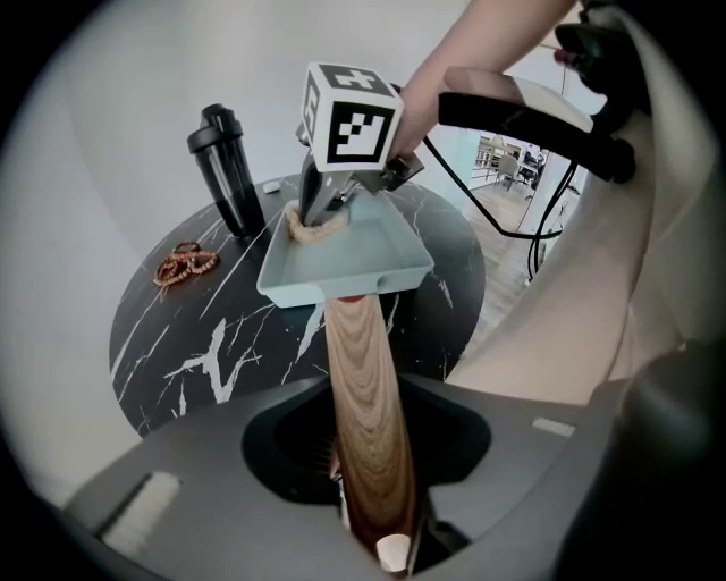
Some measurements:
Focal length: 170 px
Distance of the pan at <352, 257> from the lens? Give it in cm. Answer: about 20.7 cm
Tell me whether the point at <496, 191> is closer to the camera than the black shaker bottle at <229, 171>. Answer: no
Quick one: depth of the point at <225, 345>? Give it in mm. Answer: about 135 mm
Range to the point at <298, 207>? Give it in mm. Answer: about 241 mm
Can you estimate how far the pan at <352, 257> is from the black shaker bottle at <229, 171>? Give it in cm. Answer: about 23.3 cm
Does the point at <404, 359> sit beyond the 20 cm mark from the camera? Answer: no
